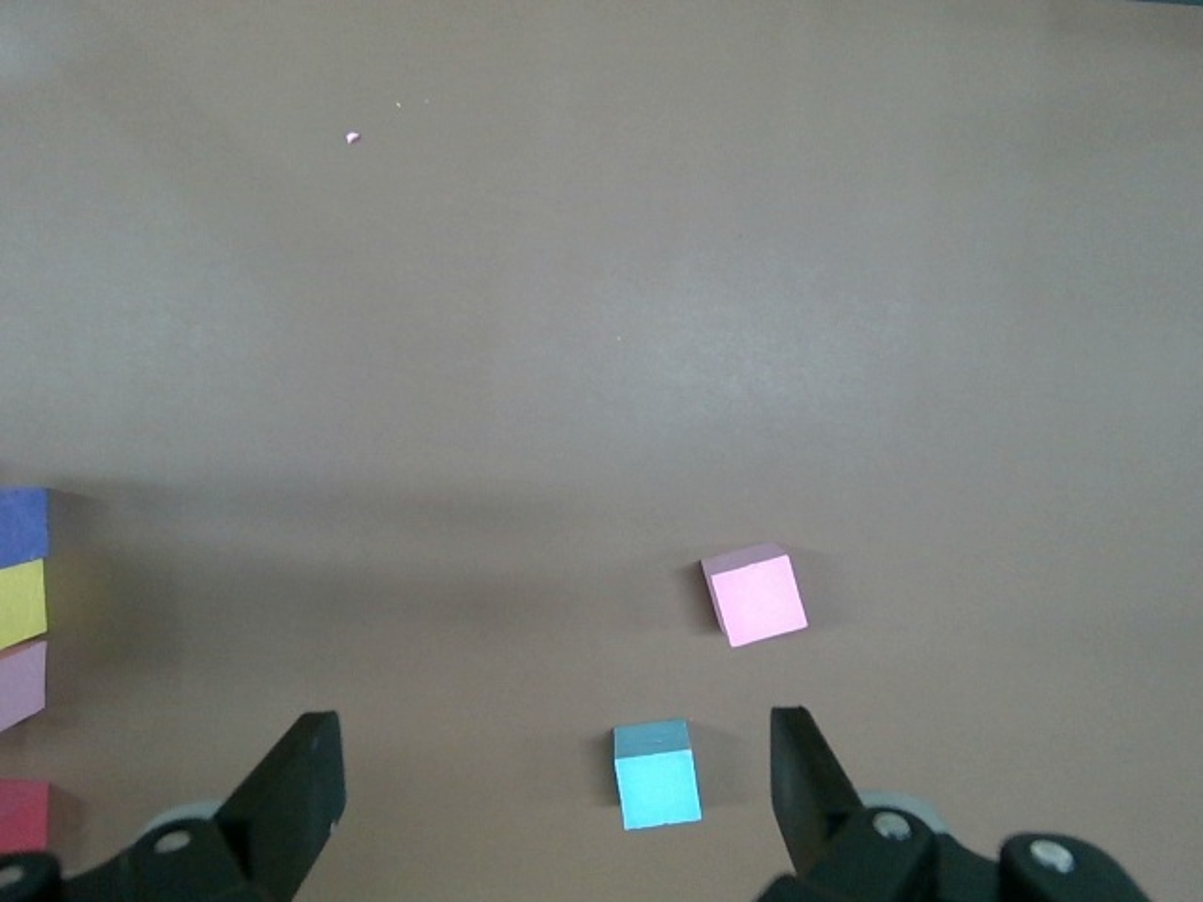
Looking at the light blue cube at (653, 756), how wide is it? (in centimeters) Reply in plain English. 6.2 centimeters
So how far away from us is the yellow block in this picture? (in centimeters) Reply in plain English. Estimated at 58.7 centimeters.
